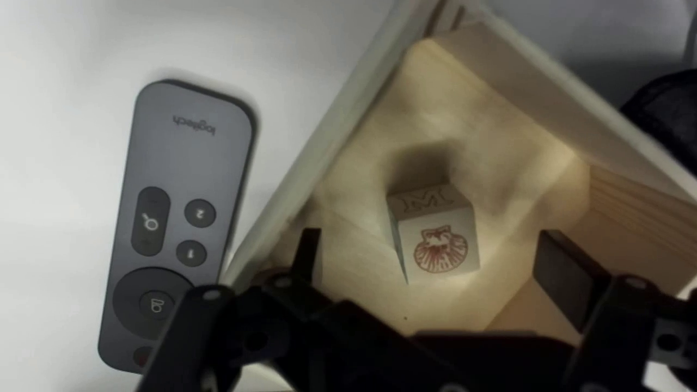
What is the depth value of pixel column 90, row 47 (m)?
0.151
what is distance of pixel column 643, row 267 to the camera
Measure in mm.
152
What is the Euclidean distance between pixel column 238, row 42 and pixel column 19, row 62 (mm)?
82
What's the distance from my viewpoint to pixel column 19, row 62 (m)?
0.151
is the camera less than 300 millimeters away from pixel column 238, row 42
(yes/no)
yes
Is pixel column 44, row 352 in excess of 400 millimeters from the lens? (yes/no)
no
